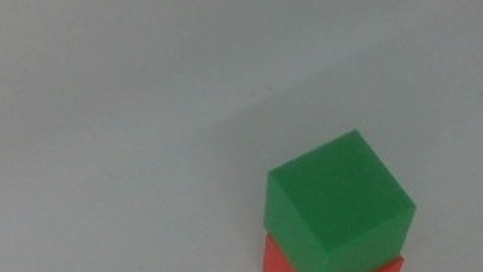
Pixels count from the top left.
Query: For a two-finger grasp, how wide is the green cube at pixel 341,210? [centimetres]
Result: 6.4
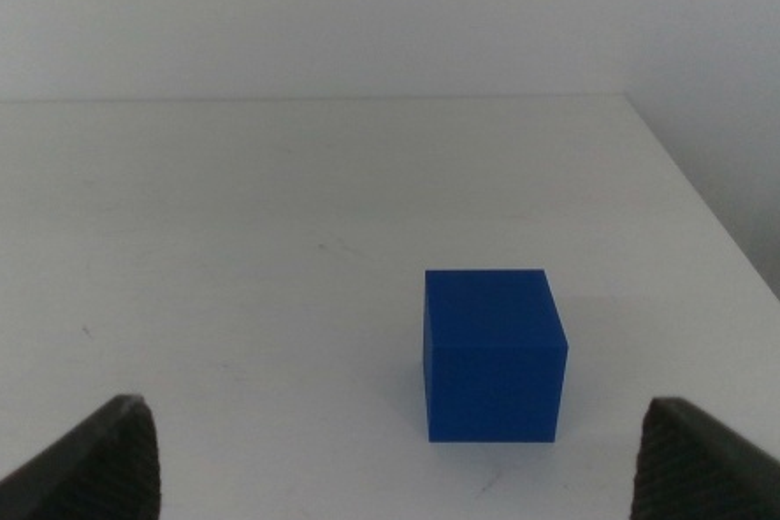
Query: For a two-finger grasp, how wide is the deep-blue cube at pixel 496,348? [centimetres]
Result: 5.2
